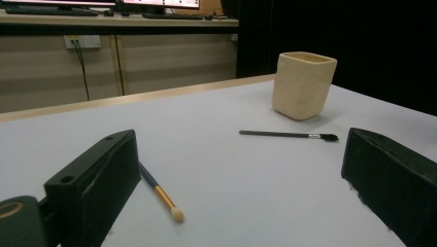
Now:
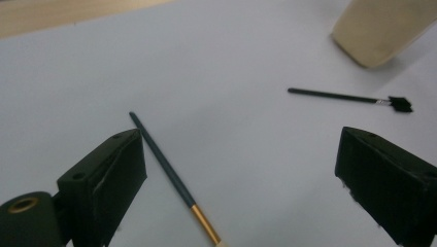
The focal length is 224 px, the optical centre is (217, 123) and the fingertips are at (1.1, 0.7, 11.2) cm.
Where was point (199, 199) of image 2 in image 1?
[162, 184]
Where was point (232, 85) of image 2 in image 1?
[197, 132]
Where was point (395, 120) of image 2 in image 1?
[326, 146]
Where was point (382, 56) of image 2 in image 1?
[303, 108]
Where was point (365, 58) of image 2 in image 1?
[295, 113]
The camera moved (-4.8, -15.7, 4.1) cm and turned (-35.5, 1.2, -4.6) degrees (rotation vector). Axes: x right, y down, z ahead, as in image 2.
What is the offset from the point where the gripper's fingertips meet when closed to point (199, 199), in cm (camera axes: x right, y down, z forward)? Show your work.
In image 1: (162, 184)
Lens distortion: small
With the camera's turn undone = (162, 184) rotated by (35.5, -1.2, 4.6) degrees = (156, 35)
Disparity in y = 35 - 199 = -164 px
Pixels from centre = 35 - 123 = -88 px
Depth = (focal length · move down - pixels from centre · move ahead) / disparity = (224 · (-15.7) - (-88) · 4.1) / (-164) = (-3516.8 - (-360.8)) / (-164) = -3156 / (-164) = 19.2 cm
Right of the camera = (x - centre x) · depth / focal length = (199 - 217) · 19.2 / 224 = -1.5 cm
Down from the camera = (y - centre y) · depth / focal length = (199 - 123) · 19.2 / 224 = 6.5 cm
Offset = (right, down, depth) - fingertips = (-1.5, 6.5, 19.2) - (1.1, 0.7, 11.2) = (-2.6, 5.8, 8.0) cm
Would the fingertips close on that exact spot? no
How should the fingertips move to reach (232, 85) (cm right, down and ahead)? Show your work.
In image 1: (197, 132)
Lens distortion: small
With the camera's turn undone = (197, 132) rotated by (35.5, -1.2, 4.6) degrees = (193, -26)
Disparity in y = -26 - 85 = -111 px
Pixels from centre = -26 - 123 = -149 px
Depth = (focal length · move down - pixels from centre · move ahead) / disparity = (224 · (-15.7) - (-149) · 4.1) / (-111) = (-3516.8 - (-610.9)) / (-111) = -2905.9 / (-111) = 26.2 cm
Right of the camera = (x - centre x) · depth / focal length = (232 - 217) · 26.2 / 224 = 1.8 cm
Down from the camera = (y - centre y) · depth / focal length = (85 - 123) · 26.2 / 224 = -4.4 cm
Offset = (right, down, depth) - fingertips = (1.8, -4.4, 26.2) - (1.1, 0.7, 11.2) = (0.7, -5.1, 15.0) cm
Would the fingertips close on that exact spot? no
